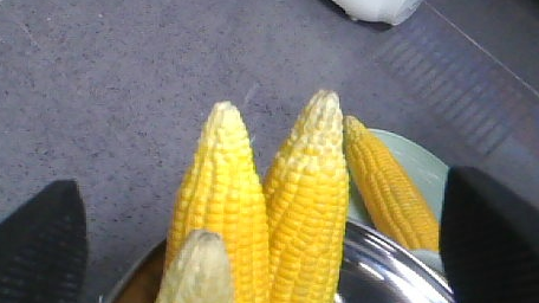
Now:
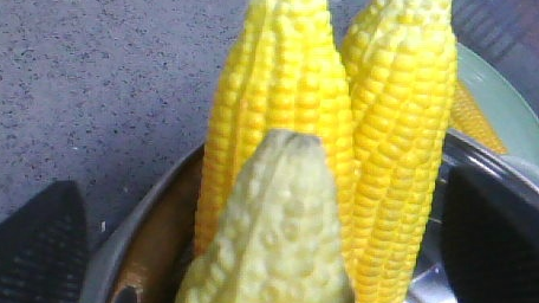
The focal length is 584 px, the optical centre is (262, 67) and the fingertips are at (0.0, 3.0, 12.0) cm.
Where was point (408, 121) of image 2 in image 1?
[310, 223]
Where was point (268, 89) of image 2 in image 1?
[206, 200]
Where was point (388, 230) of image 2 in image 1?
out of view
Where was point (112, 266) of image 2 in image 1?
out of view
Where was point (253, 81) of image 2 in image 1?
[197, 194]
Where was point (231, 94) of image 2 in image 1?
[183, 202]
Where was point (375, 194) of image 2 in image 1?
[290, 276]
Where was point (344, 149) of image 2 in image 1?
[258, 242]
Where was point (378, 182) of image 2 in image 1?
[292, 267]
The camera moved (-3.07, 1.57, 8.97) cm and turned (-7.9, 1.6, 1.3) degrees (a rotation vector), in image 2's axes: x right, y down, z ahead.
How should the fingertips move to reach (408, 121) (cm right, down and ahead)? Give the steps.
Same point in image 1: (310, 223)
Lens distortion: small
Corrected for the turn = (310, 223) rotated by (7.9, -1.6, -1.3) degrees = (295, 138)
Shift in x = 295 - 408 = -113 px
Pixels from centre = 295 - 262 = 33 px
Depth = (focal length * move right - pixels from centre * move ahead) / shift = (584 * (-3.07) - 33 * 8.97) / (-113) = (-1792.88 - 296.01) / (-113) = -2088.89 / (-113) = 18.5 cm
Right of the camera = (x - centre x) * depth / focal length = (408 - 262) * 18.5 / 584 = 4.6 cm
Down from the camera = (y - centre y) * depth / focal length = (121 - 67) * 18.5 / 584 = 1.7 cm
Offset = (right, down, depth) - fingertips = (4.6, 1.7, 18.5) - (0.0, 3.0, 12.0) = (4.6, -1.3, 6.5) cm
If I closed now, would that point be between the fingertips? no
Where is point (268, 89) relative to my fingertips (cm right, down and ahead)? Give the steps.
Same point in image 1: (206, 200)
Lens distortion: small
Corrected for the turn = (206, 200) rotated by (7.9, -1.6, -1.3) degrees = (193, 119)
Shift in x = 193 - 268 = -75 px
Pixels from centre = 193 - 262 = -69 px
Depth = (focal length * move right - pixels from centre * move ahead) / shift = (584 * (-3.07) - (-69) * 8.97) / (-75) = (-1792.88 - (-618.93)) / (-75) = -1173.95 / (-75) = 15.7 cm
Right of the camera = (x - centre x) * depth / focal length = (268 - 262) * 15.7 / 584 = 0.2 cm
Down from the camera = (y - centre y) * depth / focal length = (89 - 67) * 15.7 / 584 = 0.6 cm
Offset = (right, down, depth) - fingertips = (0.2, 0.6, 15.7) - (0.0, 3.0, 12.0) = (0.2, -2.4, 3.7) cm
If I closed now, would that point be between the fingertips? no
